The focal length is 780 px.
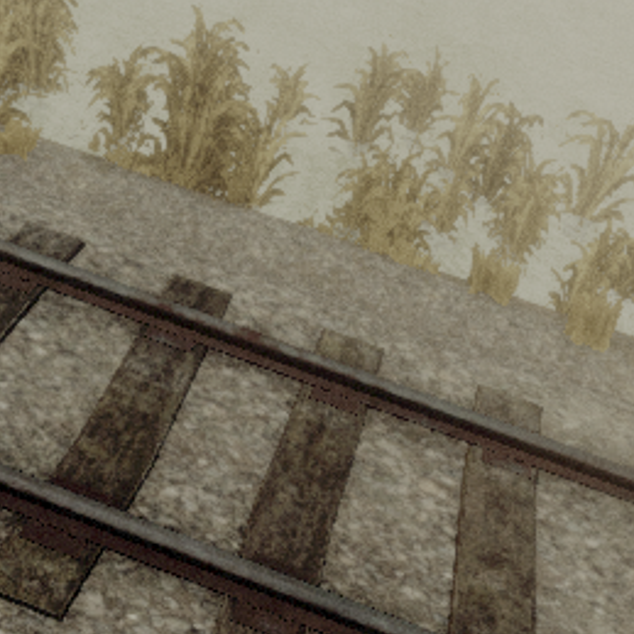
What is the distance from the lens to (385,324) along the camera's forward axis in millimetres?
6348

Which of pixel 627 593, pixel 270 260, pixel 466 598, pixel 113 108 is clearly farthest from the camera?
pixel 113 108

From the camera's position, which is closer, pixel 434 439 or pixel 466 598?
pixel 466 598

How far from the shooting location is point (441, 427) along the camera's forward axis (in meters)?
5.61

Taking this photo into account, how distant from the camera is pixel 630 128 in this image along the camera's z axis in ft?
28.2

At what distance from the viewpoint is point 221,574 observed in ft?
14.7

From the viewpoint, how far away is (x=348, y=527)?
5050 millimetres

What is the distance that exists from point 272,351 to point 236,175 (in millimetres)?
2865

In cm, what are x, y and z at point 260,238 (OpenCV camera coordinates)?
(-50, -72, 686)

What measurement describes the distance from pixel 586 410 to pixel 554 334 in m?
0.90

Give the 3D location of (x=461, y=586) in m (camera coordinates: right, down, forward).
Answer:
(0.84, 1.50, 4.90)

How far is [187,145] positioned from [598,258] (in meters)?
4.03

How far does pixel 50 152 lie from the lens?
23.4 feet

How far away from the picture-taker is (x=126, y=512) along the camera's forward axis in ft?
14.9

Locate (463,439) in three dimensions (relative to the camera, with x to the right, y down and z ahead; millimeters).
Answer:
(1002, 789, 5594)

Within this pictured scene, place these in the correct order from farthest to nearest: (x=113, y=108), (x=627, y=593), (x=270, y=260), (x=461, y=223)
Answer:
1. (x=461, y=223)
2. (x=113, y=108)
3. (x=270, y=260)
4. (x=627, y=593)

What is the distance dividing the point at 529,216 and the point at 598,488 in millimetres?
3332

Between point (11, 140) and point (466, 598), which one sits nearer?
point (466, 598)

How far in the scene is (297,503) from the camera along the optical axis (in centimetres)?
501

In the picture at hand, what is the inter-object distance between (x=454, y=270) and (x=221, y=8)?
6.25 m

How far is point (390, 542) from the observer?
16.6 ft

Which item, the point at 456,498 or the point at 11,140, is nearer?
the point at 456,498

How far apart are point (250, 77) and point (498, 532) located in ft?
24.5
